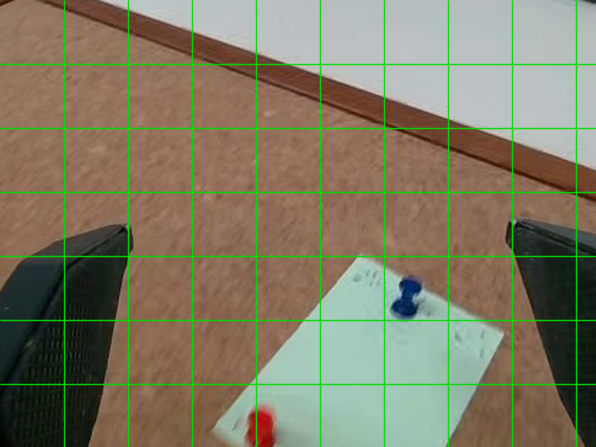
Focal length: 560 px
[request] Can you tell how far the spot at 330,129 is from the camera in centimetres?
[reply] 23.9 centimeters
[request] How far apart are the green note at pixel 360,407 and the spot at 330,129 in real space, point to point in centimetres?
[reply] 12.4 centimeters
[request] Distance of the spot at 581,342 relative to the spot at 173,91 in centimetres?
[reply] 21.0 centimeters
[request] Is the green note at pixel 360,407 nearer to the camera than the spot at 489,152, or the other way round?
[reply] The green note at pixel 360,407
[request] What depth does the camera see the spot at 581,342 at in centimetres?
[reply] 8.5 centimeters
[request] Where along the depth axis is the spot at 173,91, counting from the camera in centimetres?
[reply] 25.2 centimeters
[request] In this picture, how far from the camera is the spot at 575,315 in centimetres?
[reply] 8.6 centimeters
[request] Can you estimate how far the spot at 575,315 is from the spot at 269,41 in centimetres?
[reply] 25.4 centimeters
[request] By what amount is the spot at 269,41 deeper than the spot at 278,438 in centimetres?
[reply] 15.9 centimeters
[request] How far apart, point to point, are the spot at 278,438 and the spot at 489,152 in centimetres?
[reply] 14.7 centimeters
